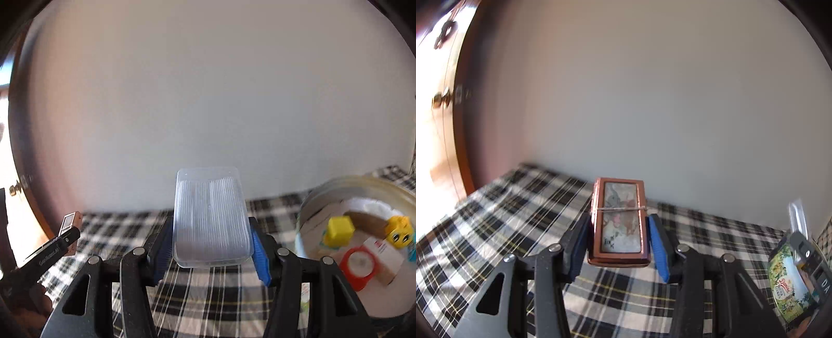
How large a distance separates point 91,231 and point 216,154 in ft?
1.204

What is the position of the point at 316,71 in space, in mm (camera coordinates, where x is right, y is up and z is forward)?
(209, 211, 206)

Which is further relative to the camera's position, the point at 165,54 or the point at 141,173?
the point at 141,173

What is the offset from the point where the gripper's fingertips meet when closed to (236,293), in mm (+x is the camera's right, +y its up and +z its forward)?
(28, -91, 14)

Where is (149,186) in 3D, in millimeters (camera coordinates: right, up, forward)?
(-135, -17, 345)

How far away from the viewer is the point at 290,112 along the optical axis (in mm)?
251

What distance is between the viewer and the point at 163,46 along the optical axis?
22.4cm

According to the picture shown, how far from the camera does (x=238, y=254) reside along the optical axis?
0.087m

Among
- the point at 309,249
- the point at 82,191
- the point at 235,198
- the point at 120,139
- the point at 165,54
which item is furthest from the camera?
the point at 82,191

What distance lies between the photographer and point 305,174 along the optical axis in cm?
29.2

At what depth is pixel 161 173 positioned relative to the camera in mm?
329

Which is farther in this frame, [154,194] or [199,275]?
[154,194]

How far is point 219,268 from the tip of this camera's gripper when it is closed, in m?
0.096

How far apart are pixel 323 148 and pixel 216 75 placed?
258mm

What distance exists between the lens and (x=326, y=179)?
28.9cm

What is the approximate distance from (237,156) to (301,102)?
0.167 m

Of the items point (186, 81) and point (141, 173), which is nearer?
point (186, 81)

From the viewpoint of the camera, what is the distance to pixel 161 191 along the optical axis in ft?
1.134

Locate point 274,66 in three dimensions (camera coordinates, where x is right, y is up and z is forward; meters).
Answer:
(0.118, 0.205, 0.221)

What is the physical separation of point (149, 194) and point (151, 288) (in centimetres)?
22.8

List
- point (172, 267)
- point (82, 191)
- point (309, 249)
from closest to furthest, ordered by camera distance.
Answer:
point (309, 249) < point (172, 267) < point (82, 191)

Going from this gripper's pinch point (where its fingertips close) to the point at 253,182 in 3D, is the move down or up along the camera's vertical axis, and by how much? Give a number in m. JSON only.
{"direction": "up", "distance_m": 0.029}

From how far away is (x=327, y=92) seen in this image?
0.721 feet

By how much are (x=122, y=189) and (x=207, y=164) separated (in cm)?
22.6

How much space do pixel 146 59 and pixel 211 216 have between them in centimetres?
32.6

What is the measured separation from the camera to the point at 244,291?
14.3 centimetres

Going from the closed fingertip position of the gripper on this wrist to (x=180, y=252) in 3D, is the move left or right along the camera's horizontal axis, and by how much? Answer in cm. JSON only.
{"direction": "left", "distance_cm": 1.9}
